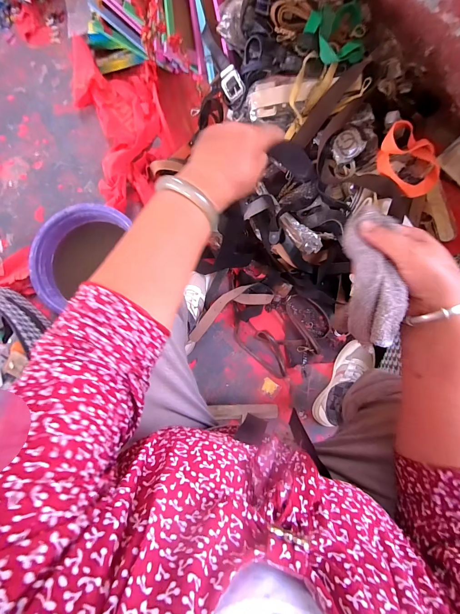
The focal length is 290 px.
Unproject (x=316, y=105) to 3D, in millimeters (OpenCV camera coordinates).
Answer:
(205, -478, 693)

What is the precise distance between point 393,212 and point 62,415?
74.7cm

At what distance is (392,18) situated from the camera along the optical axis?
0.751 meters

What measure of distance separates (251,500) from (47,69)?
4.129ft

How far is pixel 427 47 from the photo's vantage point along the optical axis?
2.418 feet

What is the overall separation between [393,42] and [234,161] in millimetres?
835

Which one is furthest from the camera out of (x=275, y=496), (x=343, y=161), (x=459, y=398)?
(x=343, y=161)

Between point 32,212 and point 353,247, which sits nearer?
point 353,247

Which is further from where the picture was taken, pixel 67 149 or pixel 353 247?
pixel 67 149

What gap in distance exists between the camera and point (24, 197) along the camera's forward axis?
2.916ft

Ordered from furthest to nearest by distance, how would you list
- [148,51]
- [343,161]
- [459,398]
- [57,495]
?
[148,51]
[343,161]
[459,398]
[57,495]

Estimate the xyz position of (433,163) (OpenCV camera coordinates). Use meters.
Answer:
(0.484, -0.340, 0.695)

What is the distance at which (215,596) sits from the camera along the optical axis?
0.163m

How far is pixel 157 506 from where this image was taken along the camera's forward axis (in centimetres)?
19.8

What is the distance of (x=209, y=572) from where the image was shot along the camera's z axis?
6.98 inches

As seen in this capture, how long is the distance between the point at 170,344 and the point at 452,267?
1.057 feet

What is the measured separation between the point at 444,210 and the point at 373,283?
0.741m

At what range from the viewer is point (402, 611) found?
7.22 inches

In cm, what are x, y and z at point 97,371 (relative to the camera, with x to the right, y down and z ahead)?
(-11.0, 5.4, 24.4)

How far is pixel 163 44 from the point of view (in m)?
0.729

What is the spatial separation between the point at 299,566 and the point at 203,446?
11.8cm

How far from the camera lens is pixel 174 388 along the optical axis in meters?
0.401

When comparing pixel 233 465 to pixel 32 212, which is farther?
pixel 32 212
